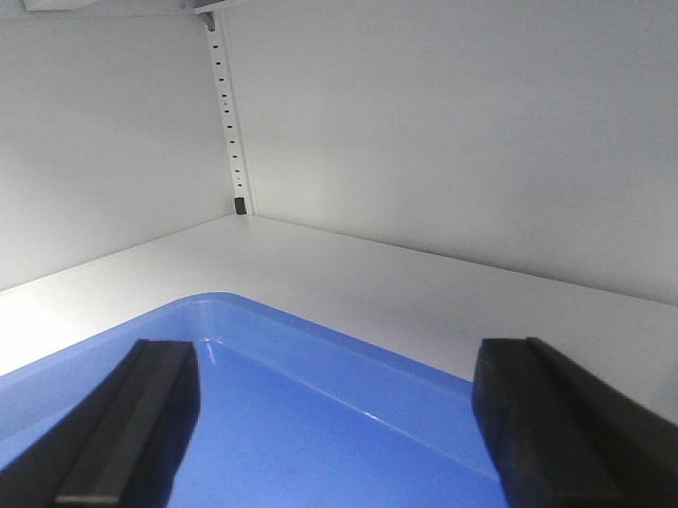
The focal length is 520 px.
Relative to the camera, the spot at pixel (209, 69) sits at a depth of 26 in.
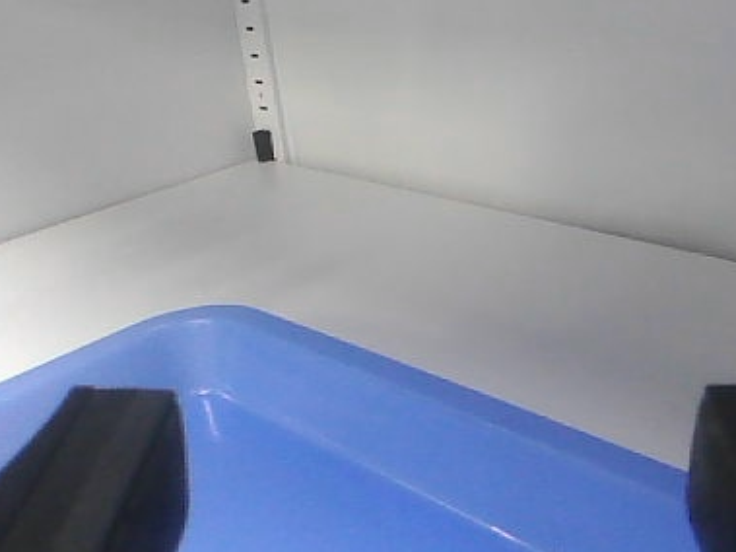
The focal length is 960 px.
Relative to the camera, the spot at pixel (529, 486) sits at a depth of 11 in.
